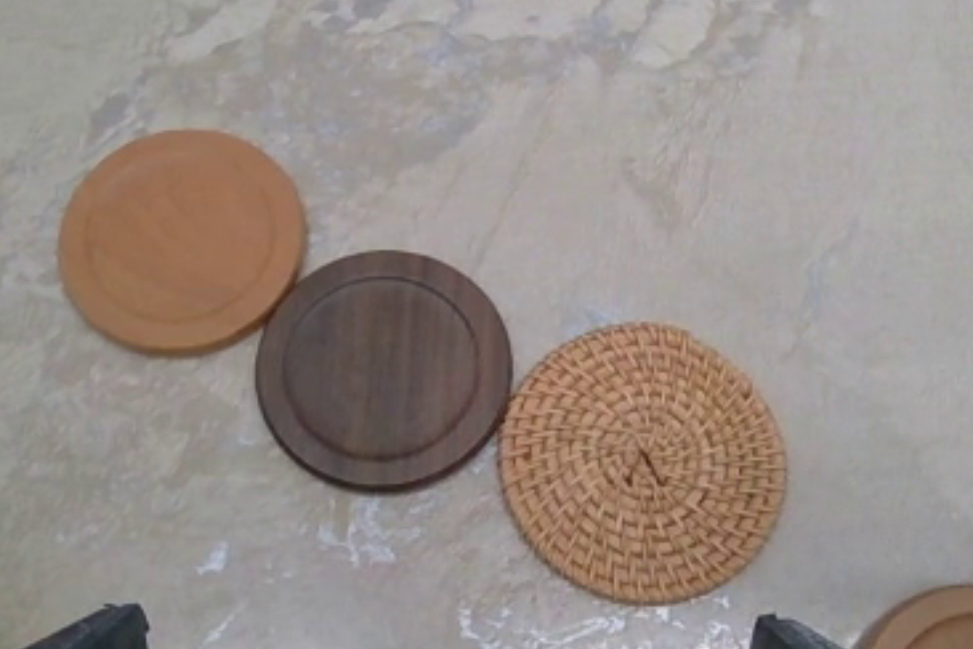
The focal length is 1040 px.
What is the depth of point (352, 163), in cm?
39.4
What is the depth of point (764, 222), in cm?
38.8
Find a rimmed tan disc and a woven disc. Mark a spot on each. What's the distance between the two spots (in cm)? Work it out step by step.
Rimmed tan disc: at (182, 230), depth ≈ 37.8 cm
Woven disc: at (642, 469), depth ≈ 35.4 cm
Offset across the image ≈ 18.6 cm
Depth offset = 37.8 − 35.4 = 2.4 cm
Straight-line distance = √(offset across the image² + depth offset²) = √(18.6² + 2.4²) = 18.8 cm
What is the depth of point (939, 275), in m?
0.383
